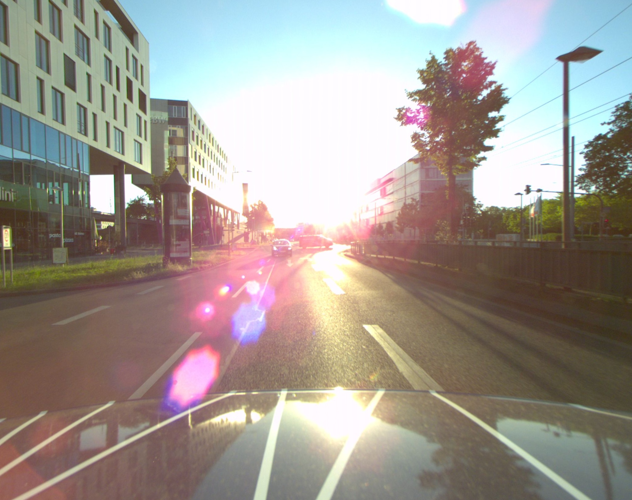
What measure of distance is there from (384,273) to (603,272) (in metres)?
8.05

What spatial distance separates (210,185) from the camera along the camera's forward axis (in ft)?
218

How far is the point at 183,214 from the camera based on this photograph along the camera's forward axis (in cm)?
1444

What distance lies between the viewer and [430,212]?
70124mm

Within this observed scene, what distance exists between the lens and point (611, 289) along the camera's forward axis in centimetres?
520

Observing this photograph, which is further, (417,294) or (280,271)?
(280,271)

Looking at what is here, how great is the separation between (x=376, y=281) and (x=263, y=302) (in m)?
4.80

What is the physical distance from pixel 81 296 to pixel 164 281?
3.30m

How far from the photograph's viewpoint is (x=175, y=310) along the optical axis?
267 inches

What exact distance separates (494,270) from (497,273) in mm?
93

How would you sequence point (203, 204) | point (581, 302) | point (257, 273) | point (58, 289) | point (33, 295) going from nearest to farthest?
1. point (581, 302)
2. point (33, 295)
3. point (58, 289)
4. point (257, 273)
5. point (203, 204)

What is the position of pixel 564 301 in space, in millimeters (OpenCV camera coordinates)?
(4582, 949, 5982)

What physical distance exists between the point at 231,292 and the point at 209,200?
62.0 m

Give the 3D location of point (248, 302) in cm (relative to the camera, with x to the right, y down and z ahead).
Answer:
(-190, 143, 772)

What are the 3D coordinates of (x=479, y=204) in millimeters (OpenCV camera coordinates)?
(40613, -11479, 78046)

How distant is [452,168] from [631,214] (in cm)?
7907

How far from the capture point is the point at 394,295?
8477 millimetres

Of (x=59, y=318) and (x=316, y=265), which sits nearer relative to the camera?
(x=59, y=318)

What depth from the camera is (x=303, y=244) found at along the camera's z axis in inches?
1630

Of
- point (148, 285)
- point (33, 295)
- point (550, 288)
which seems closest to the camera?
point (550, 288)

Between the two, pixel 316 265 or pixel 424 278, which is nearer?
pixel 424 278

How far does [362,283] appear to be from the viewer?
1065 cm

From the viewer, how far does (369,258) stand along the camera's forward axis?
18906mm
